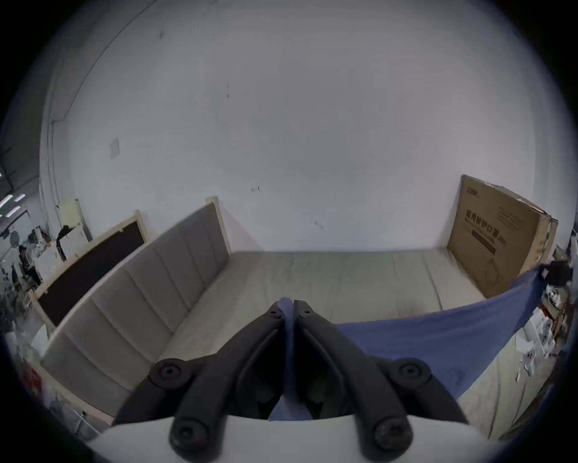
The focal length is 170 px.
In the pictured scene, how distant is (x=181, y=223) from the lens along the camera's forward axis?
678mm

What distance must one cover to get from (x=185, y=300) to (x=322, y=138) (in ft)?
3.225

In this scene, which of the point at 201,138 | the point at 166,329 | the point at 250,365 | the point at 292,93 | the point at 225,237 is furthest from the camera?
the point at 225,237

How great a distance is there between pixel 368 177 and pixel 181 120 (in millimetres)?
1120

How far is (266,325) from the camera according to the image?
8.0 cm

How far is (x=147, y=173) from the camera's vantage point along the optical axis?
0.945 metres

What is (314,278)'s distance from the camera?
2.629ft

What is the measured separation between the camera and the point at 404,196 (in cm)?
78.4

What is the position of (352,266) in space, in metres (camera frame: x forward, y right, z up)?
(0.843, 0.326, -0.178)

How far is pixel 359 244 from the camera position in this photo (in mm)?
956

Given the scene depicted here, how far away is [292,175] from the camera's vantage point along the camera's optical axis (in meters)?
0.840

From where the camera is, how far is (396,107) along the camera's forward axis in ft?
1.907

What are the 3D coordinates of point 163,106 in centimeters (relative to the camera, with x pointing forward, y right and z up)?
(70.4, -81.1, 81.5)

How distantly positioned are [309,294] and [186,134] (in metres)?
1.107

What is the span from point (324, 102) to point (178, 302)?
1112 mm

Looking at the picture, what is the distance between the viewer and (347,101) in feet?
2.039

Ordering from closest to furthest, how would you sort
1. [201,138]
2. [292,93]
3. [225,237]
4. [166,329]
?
[166,329] → [292,93] → [201,138] → [225,237]

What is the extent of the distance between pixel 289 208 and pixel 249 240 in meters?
0.339

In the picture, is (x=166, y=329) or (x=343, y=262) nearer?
(x=166, y=329)

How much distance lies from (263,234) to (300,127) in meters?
0.637

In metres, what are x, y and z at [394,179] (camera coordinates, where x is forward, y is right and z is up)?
(0.758, 0.549, 0.274)

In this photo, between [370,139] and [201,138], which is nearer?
[370,139]
